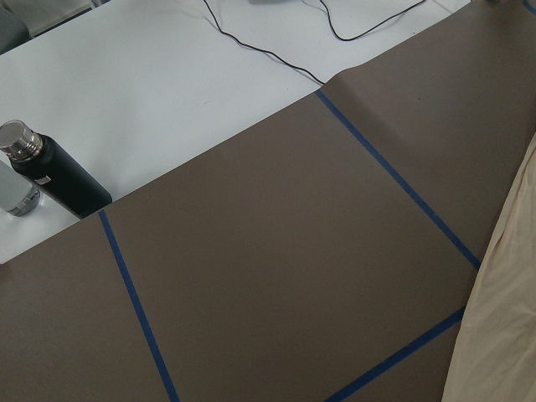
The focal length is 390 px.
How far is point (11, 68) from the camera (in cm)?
96.5
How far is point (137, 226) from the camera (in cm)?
58.2
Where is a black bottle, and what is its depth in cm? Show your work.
Position in the image: (36, 155)
Endpoints: (39, 186), (64, 152)
Apparent size = √((64 − 39)² + (186 − 152)²) = 42 px
True size ≈ 6.3 cm
Depth = focal length × true size ÷ apparent size = 390 × 6.3 ÷ 42 = 58.5 cm
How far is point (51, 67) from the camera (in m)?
0.943
